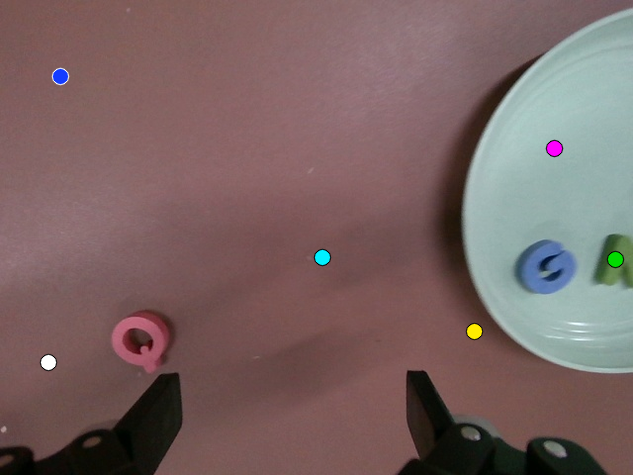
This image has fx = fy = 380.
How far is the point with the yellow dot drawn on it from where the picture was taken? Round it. In this image, the depth of the point with the yellow dot drawn on it is roughly 25 cm.
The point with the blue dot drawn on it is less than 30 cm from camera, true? Yes.
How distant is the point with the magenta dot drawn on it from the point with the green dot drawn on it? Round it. The estimated distance from the point with the magenta dot drawn on it to the point with the green dot drawn on it is 8 cm.
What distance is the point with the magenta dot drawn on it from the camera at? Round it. In camera coordinates, the point with the magenta dot drawn on it has a depth of 22 cm.
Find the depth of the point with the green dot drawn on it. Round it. In this image, the depth of the point with the green dot drawn on it is roughly 23 cm.
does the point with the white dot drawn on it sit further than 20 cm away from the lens Yes.
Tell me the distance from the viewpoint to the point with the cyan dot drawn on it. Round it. From the viewpoint of this photo, the point with the cyan dot drawn on it is 23 cm away.
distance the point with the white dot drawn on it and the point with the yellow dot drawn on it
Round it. The 3D distance between the point with the white dot drawn on it and the point with the yellow dot drawn on it comes to 28 cm.
